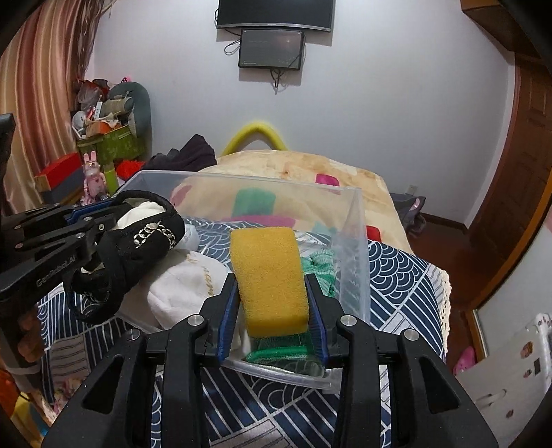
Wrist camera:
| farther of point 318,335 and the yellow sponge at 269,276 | yellow sponge at 269,276 |
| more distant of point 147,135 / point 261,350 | point 147,135 |
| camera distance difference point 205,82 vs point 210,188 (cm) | 99.0 |
